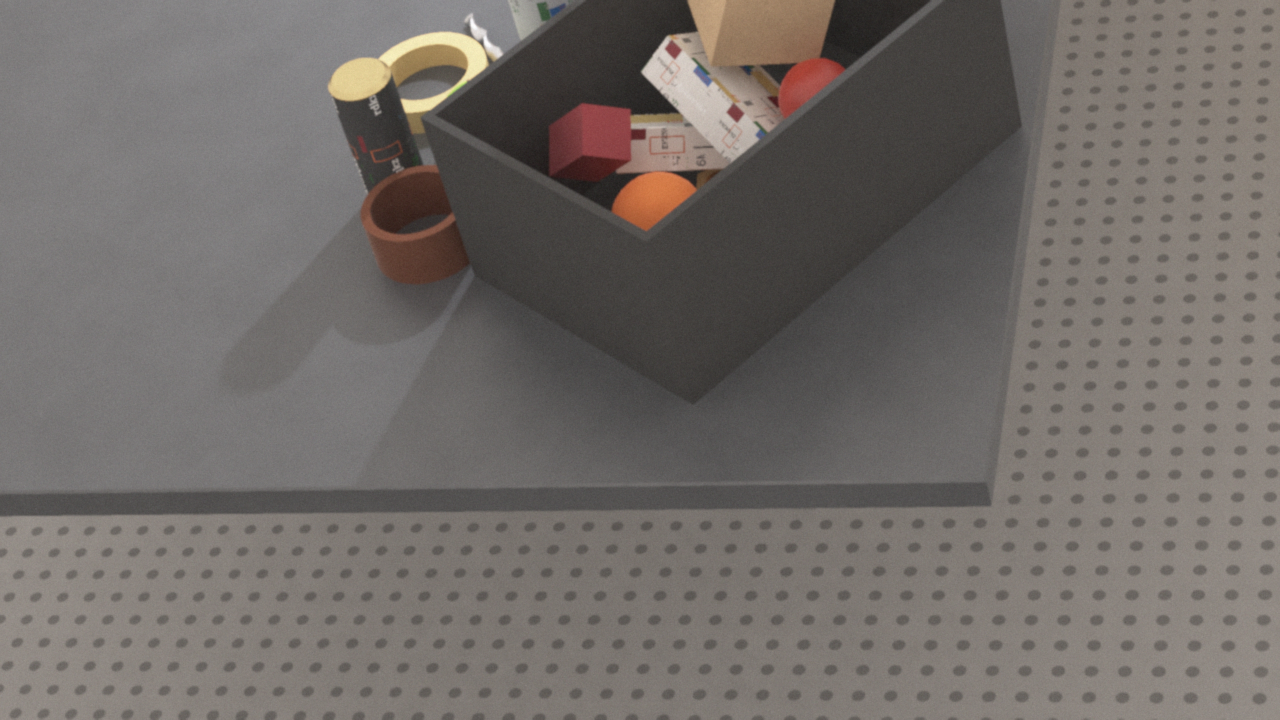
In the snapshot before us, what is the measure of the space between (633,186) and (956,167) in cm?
26.0

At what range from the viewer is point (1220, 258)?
3.289 m

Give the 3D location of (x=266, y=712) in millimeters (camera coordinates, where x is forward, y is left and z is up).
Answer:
(3117, 380, -359)

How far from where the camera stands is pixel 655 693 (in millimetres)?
3024

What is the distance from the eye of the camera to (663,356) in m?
2.318

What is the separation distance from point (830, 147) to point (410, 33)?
570 millimetres

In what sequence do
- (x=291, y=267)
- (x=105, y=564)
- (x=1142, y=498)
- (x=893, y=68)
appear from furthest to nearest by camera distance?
(x=105, y=564) → (x=1142, y=498) → (x=291, y=267) → (x=893, y=68)

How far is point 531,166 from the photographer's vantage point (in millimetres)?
2477

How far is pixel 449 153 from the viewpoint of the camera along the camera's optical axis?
238.1 cm

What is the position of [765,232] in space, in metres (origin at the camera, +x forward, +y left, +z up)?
(2.308, -0.095, 0.096)

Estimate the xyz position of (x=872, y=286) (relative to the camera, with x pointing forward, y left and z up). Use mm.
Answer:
(2384, -181, 57)

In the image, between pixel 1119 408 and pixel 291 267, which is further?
pixel 1119 408

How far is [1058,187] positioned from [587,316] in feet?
3.858

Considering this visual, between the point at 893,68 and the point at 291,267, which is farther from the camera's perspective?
the point at 291,267

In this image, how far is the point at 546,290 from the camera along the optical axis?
240.5 cm

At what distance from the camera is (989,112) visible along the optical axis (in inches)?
96.17

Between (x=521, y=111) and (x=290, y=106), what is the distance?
34.5 cm

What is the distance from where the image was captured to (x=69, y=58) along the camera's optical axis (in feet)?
9.309

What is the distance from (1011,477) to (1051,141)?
1.705 feet

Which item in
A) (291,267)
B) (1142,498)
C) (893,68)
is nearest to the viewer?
(893,68)

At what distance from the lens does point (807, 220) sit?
233.8 cm

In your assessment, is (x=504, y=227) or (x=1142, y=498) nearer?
(x=504, y=227)

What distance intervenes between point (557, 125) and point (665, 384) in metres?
0.240
